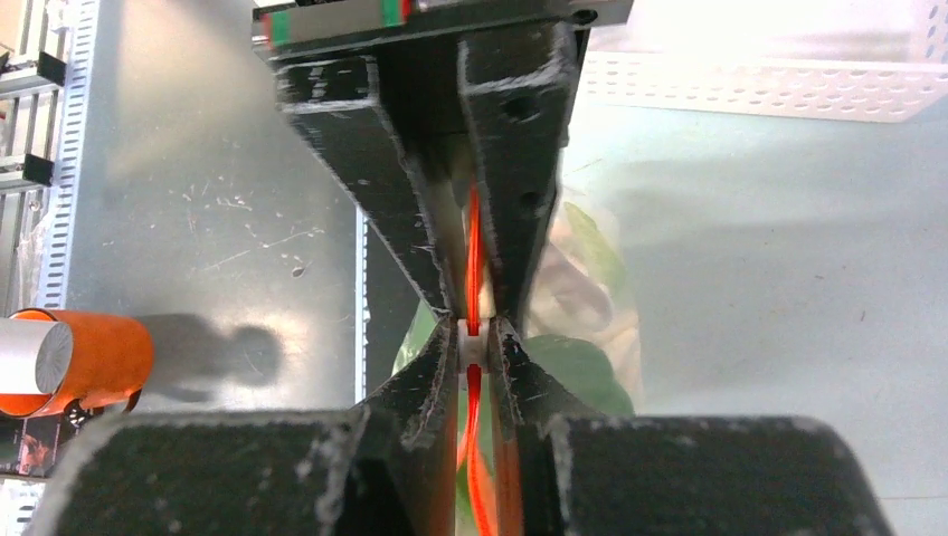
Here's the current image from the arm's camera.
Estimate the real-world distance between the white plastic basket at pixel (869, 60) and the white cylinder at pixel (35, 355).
0.641 m
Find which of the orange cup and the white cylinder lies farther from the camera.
the orange cup
